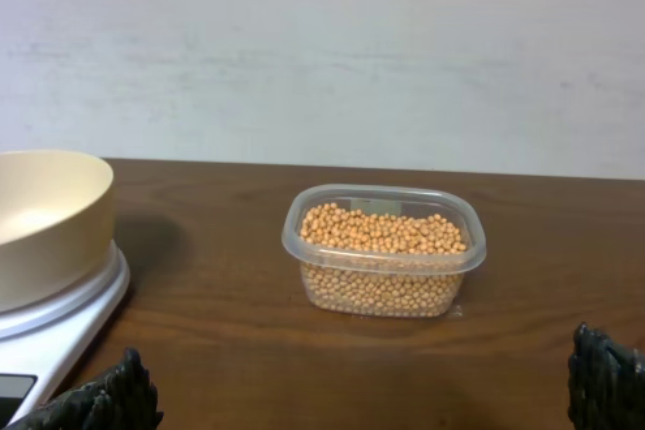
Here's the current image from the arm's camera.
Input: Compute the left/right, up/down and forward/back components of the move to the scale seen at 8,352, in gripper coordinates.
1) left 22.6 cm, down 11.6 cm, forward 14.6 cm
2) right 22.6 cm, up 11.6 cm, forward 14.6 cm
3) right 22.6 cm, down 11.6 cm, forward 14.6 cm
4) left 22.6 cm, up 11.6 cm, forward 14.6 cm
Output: 1) left 22.6 cm, down 11.6 cm, forward 14.6 cm
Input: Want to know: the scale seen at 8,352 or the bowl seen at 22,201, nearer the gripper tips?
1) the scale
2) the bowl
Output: 1) the scale
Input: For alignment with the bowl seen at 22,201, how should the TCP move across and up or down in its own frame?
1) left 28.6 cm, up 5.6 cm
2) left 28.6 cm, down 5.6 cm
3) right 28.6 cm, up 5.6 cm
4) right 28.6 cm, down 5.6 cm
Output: 2) left 28.6 cm, down 5.6 cm
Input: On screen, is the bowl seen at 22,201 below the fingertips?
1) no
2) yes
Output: 1) no
